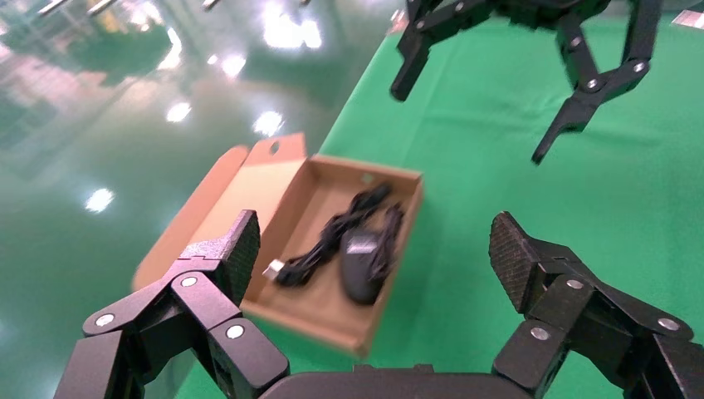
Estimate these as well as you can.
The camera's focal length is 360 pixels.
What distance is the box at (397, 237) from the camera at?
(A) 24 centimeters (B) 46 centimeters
B
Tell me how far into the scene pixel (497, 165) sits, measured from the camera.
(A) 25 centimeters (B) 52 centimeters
B
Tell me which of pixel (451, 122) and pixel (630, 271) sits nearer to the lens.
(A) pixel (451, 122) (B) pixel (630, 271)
B
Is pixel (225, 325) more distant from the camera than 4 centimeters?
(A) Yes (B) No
A
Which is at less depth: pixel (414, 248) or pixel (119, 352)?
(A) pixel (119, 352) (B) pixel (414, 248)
A
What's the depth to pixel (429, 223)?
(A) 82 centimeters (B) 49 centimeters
B
